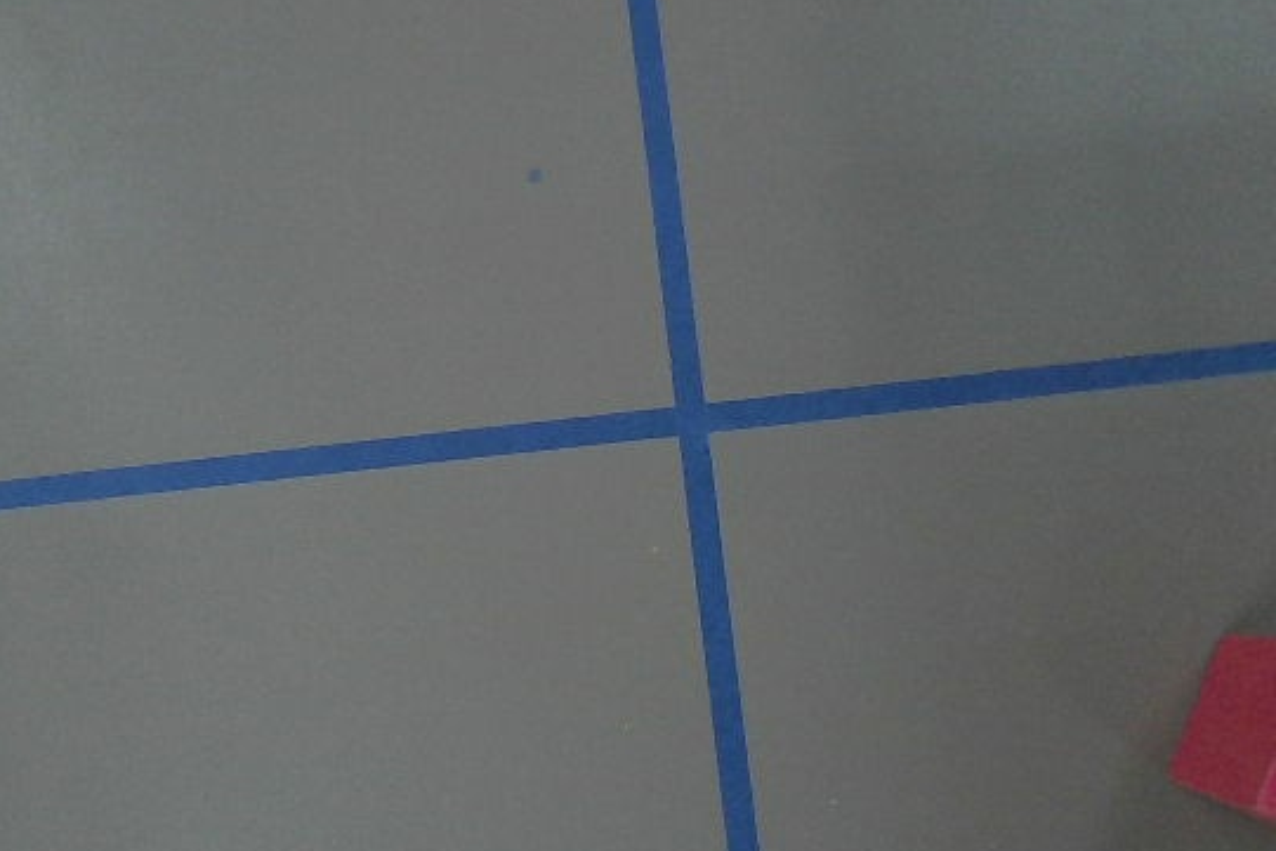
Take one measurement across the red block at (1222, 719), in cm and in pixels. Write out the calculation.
True size ≈ 5.5 cm
Edges: (1222, 637), (1222, 805)
Apparent size = 805 - 637 = 168 px
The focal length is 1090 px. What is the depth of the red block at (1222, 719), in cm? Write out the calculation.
Depth = focal length × true size / apparent size = 1090 × 5.5 / 168 = 35.7 cm
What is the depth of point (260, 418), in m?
0.38
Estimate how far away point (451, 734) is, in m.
0.37
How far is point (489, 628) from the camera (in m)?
0.37
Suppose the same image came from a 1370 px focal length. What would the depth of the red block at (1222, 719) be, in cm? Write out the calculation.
Depth = focal length × true size / apparent size = 1370 × 5.5 / 168 = 44.9 cm
